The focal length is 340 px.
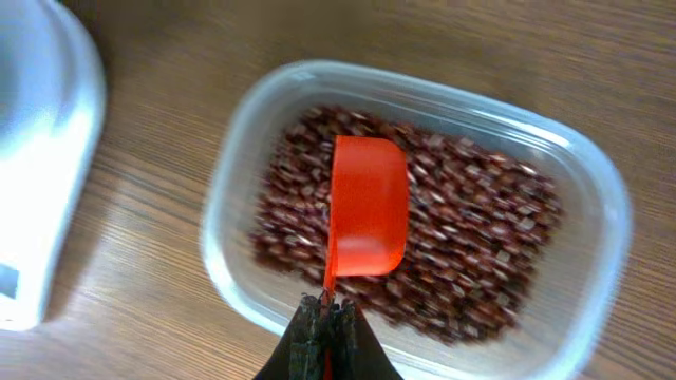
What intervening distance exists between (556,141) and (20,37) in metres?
0.29

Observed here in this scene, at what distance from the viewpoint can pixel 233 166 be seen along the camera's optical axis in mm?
150

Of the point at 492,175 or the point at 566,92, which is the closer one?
the point at 492,175

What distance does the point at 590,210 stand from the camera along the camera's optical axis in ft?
0.43

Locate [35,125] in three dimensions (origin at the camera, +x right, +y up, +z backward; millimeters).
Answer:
(-182, 39, -206)

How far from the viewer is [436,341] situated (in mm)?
157

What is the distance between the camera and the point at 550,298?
14.2 centimetres

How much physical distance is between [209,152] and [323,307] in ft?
0.57

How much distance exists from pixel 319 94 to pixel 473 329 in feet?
0.42

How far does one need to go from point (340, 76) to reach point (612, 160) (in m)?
0.17

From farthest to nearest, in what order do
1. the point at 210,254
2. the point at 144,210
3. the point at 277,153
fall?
the point at 144,210 > the point at 277,153 > the point at 210,254

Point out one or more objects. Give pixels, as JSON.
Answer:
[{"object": "orange scoop", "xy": [369, 206]}]

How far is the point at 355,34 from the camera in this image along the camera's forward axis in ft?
0.71

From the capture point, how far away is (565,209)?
144 millimetres

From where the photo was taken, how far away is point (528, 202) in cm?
15.1

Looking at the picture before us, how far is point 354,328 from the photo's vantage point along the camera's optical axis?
2.86 inches

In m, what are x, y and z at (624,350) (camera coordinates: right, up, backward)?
(0.160, -0.090, -0.188)

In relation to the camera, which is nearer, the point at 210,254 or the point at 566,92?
the point at 210,254
